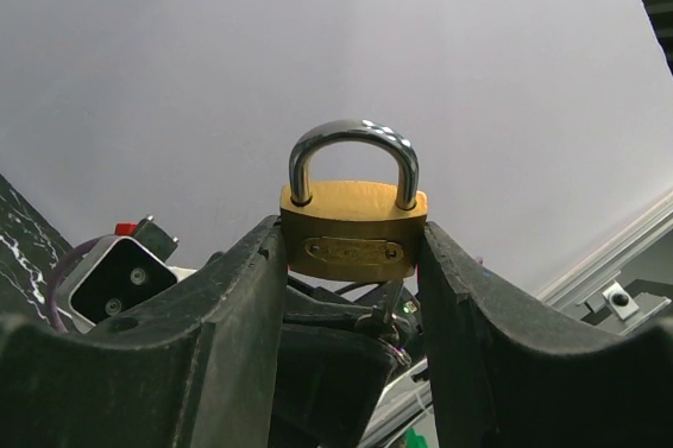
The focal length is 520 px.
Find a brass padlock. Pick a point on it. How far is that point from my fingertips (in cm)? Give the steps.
Where the fingertips would meet: at (351, 229), depth ~ 14.9 cm
Brass padlock: at (352, 221), depth ~ 12.6 cm
Ahead = object depth - fingertip depth = 12.6 - 14.9 = -2.3 cm
Right of the fingertips ~ 0.1 cm
Down from the fingertips ~ -0.4 cm
Total distance = sqrt(ahead**2 + right**2 + down**2) = sqrt((-2.3)**2 + 0.1**2 + (-0.4)**2) = 2.3 cm
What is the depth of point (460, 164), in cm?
84.7
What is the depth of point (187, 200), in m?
0.820
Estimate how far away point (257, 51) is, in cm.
77.6
